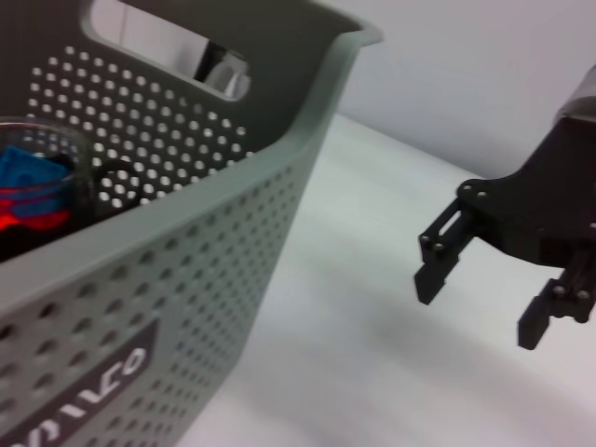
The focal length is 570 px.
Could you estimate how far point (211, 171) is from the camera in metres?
0.329

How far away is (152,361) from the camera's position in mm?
181

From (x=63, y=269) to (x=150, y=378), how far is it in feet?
0.287

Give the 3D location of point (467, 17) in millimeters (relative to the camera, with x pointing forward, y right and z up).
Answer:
(726, 223, 266)

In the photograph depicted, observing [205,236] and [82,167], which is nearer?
[205,236]

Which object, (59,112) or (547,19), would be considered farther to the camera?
(547,19)

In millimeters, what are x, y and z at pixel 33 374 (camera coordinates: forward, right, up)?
(125, -56, -32)

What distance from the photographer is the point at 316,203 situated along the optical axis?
53.9 cm

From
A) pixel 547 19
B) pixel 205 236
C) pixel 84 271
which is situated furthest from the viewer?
pixel 547 19

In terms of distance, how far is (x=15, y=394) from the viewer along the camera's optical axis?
4.81 inches

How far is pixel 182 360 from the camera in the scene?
210 millimetres

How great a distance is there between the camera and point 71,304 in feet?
0.409

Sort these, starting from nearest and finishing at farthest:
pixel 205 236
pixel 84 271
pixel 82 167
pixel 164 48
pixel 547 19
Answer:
pixel 84 271, pixel 205 236, pixel 82 167, pixel 164 48, pixel 547 19

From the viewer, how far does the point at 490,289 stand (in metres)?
0.490

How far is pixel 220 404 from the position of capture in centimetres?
29.2

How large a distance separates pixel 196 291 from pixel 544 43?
668mm

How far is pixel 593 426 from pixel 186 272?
12.59 inches

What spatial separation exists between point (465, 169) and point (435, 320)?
1.283 ft

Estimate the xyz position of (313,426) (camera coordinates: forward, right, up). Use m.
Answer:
(0.298, 0.011, -0.105)

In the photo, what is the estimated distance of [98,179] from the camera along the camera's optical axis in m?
0.296

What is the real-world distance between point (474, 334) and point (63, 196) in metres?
0.300

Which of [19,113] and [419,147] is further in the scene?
[419,147]

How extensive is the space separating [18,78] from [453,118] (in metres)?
0.581
